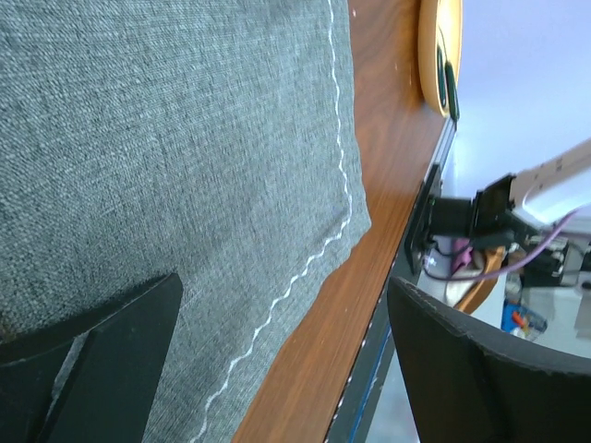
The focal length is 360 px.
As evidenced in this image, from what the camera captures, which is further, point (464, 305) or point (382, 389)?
point (464, 305)

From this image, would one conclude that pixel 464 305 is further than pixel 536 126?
Yes

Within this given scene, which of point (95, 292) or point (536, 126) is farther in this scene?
point (536, 126)

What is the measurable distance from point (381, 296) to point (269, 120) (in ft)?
0.949

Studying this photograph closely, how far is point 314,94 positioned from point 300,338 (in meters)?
0.170

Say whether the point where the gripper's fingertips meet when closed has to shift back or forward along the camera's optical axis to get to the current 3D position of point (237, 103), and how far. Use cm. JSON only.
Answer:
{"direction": "forward", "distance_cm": 2.6}

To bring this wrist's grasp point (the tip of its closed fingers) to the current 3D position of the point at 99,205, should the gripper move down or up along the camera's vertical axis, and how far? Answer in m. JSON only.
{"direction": "up", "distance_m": 0.031}

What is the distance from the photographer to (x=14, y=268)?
0.101 meters

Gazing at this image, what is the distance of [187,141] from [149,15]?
0.047 metres

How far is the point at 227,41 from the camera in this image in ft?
0.533

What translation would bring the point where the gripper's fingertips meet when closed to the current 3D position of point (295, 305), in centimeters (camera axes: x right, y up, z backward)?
(0.5, -2.9, -9.0)

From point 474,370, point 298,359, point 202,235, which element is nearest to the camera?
point 474,370

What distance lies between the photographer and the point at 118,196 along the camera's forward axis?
0.410 ft

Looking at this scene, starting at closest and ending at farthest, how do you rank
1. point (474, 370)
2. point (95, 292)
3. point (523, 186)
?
point (474, 370), point (95, 292), point (523, 186)

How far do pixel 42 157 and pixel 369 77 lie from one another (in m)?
0.283

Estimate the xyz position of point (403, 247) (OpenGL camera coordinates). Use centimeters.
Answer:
(13.7, -3.1, -48.6)

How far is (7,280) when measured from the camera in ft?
0.327

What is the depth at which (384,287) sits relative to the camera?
43.2cm

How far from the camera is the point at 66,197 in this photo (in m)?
0.110

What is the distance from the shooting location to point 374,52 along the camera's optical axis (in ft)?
1.069

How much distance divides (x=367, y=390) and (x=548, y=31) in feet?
2.009

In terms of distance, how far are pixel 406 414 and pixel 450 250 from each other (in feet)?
0.949

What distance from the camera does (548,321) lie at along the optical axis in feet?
7.299

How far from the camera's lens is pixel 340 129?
264 millimetres

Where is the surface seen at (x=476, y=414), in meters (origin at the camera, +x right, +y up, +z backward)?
(0.037, -0.040, -0.075)

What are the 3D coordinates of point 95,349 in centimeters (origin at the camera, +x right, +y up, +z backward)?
(-5.0, -3.1, -8.7)

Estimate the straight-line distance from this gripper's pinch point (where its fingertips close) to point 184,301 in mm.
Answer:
45
